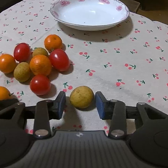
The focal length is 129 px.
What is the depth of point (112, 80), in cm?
18.8
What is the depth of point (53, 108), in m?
0.10
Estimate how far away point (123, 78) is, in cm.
19.0
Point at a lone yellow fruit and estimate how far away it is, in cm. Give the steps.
Location: (82, 97)
Endpoints: (80, 86), (83, 109)
Apparent size = sqrt((83 - 80)^2 + (109 - 86)^2) = 23 px
Actual size: about 2.9 cm
Depth = focal length * actual size / apparent size = 129 * 2.9 / 23 = 16.3 cm
